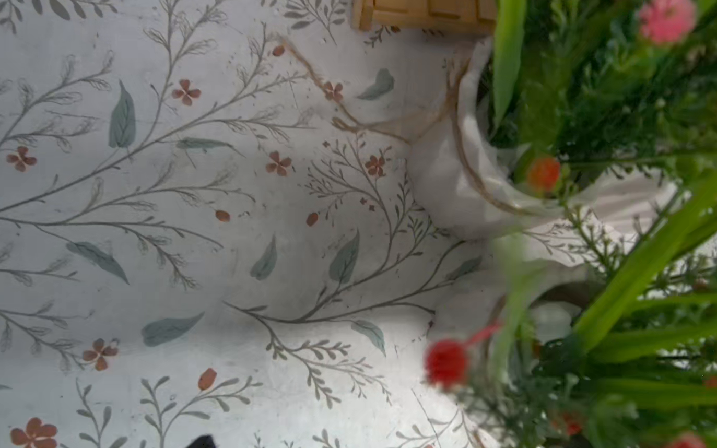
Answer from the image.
The depth of the spot at 34,320 is 19.1 centimetres.
The real-world distance between the spot at 233,310 and the spot at 417,373 is approximately 11.3 centimetres.
The camera is separated from the spot at 43,61 by 21.0 centimetres.
From the lens, the spot at 467,11 is about 22.2 centimetres away.
From the viewpoint of this photo, the spot at 180,376 is 19.3 centimetres away.
The depth of the spot at 417,373 is 20.6 centimetres.
The camera sees the spot at 103,48 at a depth of 21.4 centimetres.
